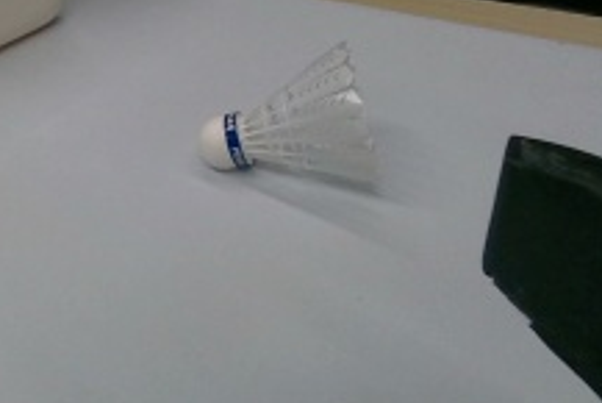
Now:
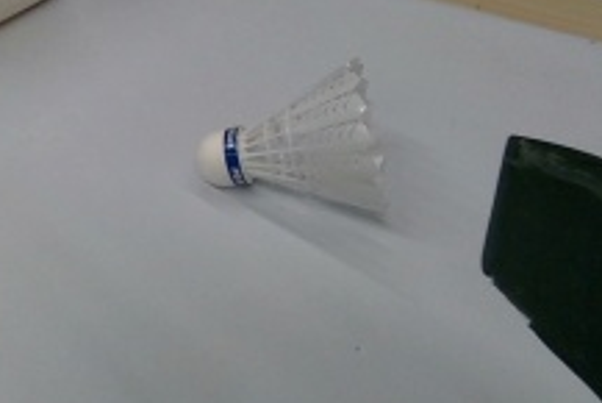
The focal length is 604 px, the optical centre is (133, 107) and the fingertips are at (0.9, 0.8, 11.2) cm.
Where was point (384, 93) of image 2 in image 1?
[373, 89]
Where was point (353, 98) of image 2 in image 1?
[343, 70]
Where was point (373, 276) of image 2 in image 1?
[371, 239]
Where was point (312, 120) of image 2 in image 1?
[305, 94]
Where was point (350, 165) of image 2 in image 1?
[343, 130]
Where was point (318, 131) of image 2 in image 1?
[311, 104]
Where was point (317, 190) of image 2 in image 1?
[313, 164]
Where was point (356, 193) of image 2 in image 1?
[350, 163]
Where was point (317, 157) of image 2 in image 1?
[312, 127]
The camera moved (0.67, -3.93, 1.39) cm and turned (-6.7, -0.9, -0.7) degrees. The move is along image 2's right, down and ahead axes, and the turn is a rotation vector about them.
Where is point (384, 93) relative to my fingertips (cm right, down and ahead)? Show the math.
Match in image 1: (373, 89)
Lens distortion: small
Corrected for the turn = (373, 89) rotated by (6.7, 0.9, 0.7) degrees = (387, 20)
Parallax in y = 20 - 93 = -73 px
Pixels from centre = 20 - 107 = -87 px
Depth = (focal length * move down - pixels from centre * move ahead) / parallax = (604 * (-3.93) - (-87) * 1.39) / (-73) = (-2373.72 - (-120.93)) / (-73) = -2252.79 / (-73) = 30.9 cm
Right of the camera = (x - centre x) * depth / focal length = (384 - 133) * 30.9 / 604 = 12.8 cm
Down from the camera = (y - centre y) * depth / focal length = (93 - 107) * 30.9 / 604 = -0.7 cm
Offset = (right, down, depth) - fingertips = (12.8, -0.7, 30.9) - (0.9, 0.8, 11.2) = (11.9, -1.5, 19.7) cm
Would closing now pinch that exact spot? no
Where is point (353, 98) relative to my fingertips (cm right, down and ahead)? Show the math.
Match in image 1: (343, 70)
Lens distortion: small
Corrected for the turn = (343, 70) rotated by (6.7, 0.9, 0.7) degrees = (358, 1)
Parallax in y = 1 - 98 = -97 px
Pixels from centre = 1 - 107 = -106 px
Depth = (focal length * move down - pixels from centre * move ahead) / parallax = (604 * (-3.93) - (-106) * 1.39) / (-97) = (-2373.72 - (-147.34)) / (-97) = -2226.38 / (-97) = 23.0 cm
Right of the camera = (x - centre x) * depth / focal length = (353 - 133) * 23.0 / 604 = 8.4 cm
Down from the camera = (y - centre y) * depth / focal length = (98 - 107) * 23.0 / 604 = -0.3 cm
Offset = (right, down, depth) - fingertips = (8.4, -0.3, 23.0) - (0.9, 0.8, 11.2) = (7.5, -1.1, 11.8) cm
Would closing now pinch that exact spot? no
